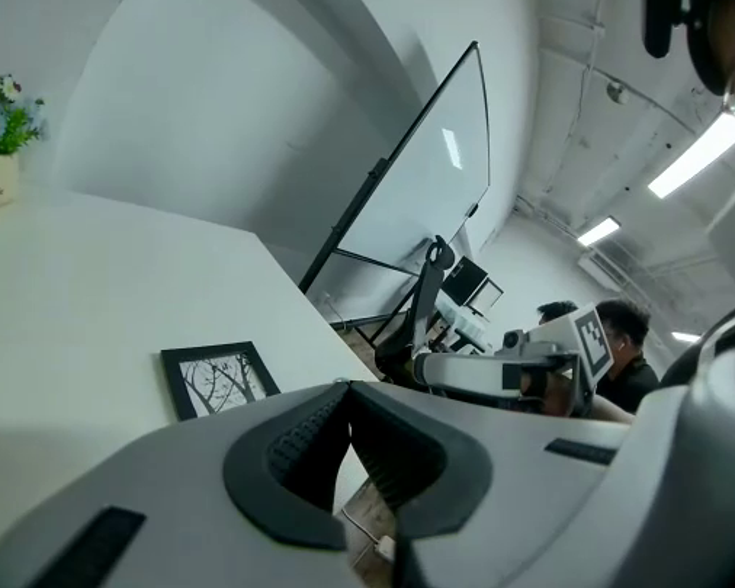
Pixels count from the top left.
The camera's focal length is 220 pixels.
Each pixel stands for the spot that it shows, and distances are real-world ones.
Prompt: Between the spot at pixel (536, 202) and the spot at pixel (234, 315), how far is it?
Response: about 482.6 centimeters

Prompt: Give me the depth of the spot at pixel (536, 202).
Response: about 335.2 centimeters

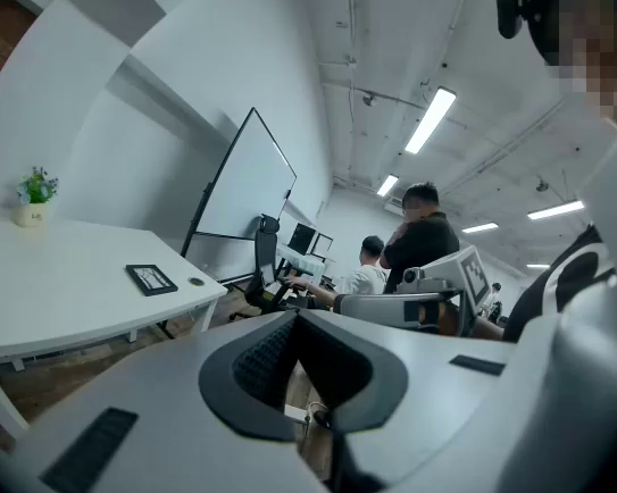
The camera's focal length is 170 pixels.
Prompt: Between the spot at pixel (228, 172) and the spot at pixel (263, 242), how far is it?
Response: about 69.7 centimeters

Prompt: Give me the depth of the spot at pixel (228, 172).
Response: about 95.0 centimeters

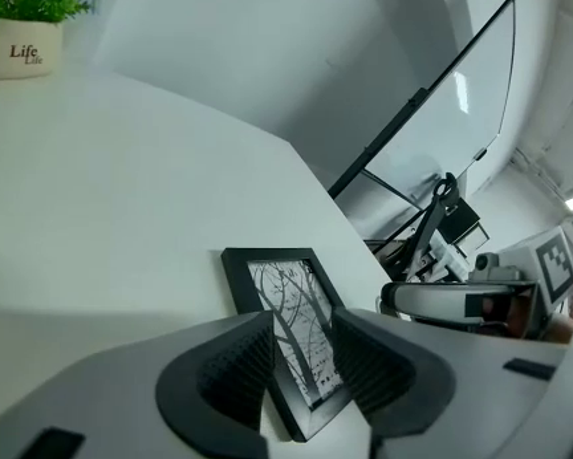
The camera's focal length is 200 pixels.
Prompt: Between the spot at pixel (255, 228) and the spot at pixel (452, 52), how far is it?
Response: about 129.1 centimeters

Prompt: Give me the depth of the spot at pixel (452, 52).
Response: about 58.4 centimeters

